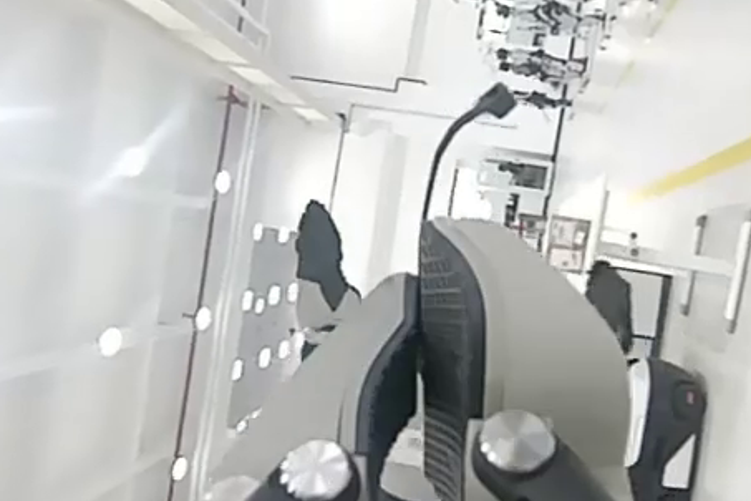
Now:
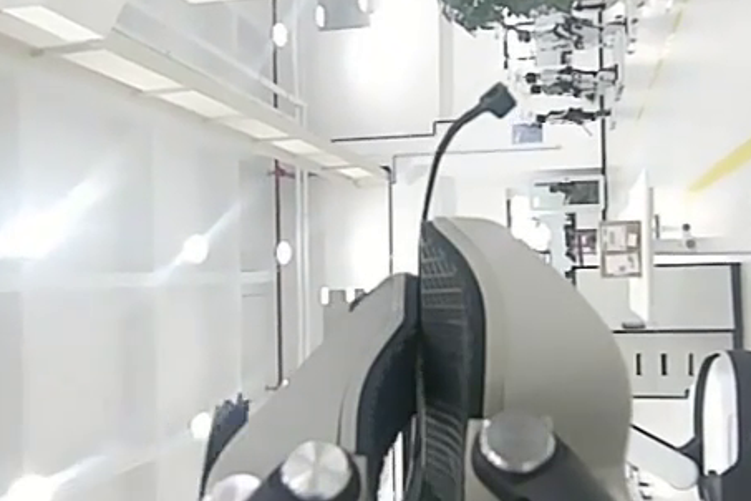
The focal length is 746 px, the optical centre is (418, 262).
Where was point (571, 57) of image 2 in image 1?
[544, 40]
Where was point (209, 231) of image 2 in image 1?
[147, 145]
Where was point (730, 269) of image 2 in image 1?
[662, 281]
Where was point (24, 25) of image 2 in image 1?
out of view
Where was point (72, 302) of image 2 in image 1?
out of view
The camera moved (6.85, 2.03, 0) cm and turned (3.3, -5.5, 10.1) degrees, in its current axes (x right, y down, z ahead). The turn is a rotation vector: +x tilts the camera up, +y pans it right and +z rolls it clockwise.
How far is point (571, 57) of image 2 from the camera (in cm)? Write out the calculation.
Match in image 1: (544, 40)
Lens distortion: small
Without the rotation = (544, 40) rotated by (-3.3, 5.5, -10.1) degrees = (578, 57)
Parallax in x = 578 - 571 = 7 px, too small to triangulate
Depth by eye: about 670.1 cm
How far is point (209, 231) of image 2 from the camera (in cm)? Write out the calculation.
Match in image 1: (147, 145)
Lens distortion: small
Without the rotation = (147, 145) rotated by (-3.3, 5.5, -10.1) degrees = (215, 233)
Parallax in x = 215 - 209 = 6 px, too small to triangulate
Depth by eye: about 711.1 cm
